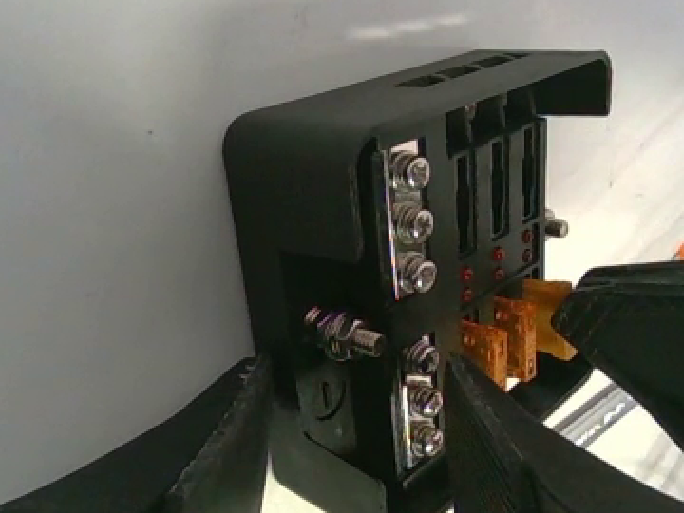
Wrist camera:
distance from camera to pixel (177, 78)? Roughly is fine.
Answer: 5 inches.
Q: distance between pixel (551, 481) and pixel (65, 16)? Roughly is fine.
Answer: 4 inches.
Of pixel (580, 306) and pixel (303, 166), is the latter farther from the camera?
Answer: Nope.
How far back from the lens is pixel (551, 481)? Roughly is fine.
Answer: 3 inches.
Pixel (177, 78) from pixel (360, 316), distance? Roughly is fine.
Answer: 2 inches.
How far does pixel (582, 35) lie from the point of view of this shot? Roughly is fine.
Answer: 9 inches.
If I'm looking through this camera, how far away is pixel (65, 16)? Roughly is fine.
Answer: 4 inches.
